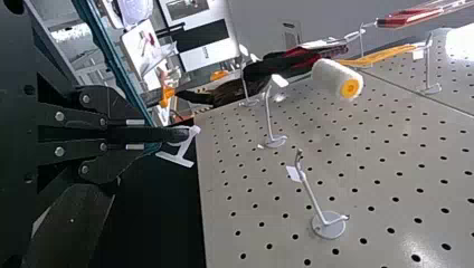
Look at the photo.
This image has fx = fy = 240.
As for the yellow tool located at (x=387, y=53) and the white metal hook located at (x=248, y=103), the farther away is the white metal hook.
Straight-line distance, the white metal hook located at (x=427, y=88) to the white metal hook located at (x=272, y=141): 28.4 cm.
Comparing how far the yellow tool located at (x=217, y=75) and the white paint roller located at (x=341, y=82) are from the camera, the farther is the yellow tool.
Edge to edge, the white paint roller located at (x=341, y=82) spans 3.7 cm.
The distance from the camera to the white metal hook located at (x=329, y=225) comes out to 25.1 cm.
